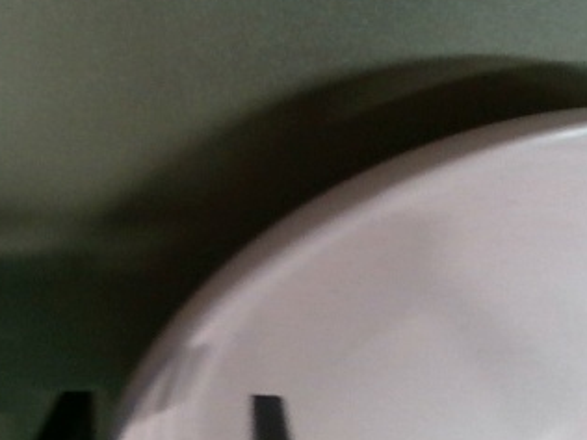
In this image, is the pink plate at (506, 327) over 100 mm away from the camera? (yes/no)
yes
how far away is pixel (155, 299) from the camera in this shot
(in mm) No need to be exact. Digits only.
155
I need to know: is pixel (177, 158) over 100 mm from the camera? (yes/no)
yes
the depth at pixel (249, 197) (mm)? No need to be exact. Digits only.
145
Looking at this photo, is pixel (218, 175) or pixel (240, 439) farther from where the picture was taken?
pixel (240, 439)
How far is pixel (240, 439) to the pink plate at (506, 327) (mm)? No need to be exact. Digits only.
69
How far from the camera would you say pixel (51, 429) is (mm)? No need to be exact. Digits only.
140
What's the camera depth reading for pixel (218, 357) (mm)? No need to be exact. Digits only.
157
